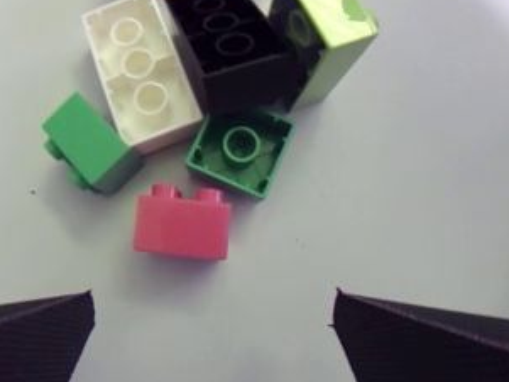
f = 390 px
The object referred to as the small red brick near (183, 218) is roughly 3.2 cm long.
The picture puts the white brick near (134, 66) at a depth of 14.1 cm.
Between the lime brick near (327, 26) and the black brick near (229, 39), the one lying at greater depth is the black brick.
Side to side, the width of the small red brick near (183, 218) is about 2.0 cm.
The distance separating the white brick near (134, 66) and the small red brick near (183, 218) is roughly 6.3 cm.
